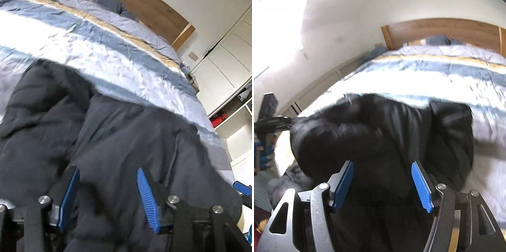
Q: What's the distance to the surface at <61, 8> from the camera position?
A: around 799 millimetres
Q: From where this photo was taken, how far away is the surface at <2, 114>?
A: around 246 millimetres
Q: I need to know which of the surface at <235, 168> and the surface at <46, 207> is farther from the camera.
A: the surface at <235, 168>
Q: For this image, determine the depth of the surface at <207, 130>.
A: around 860 millimetres
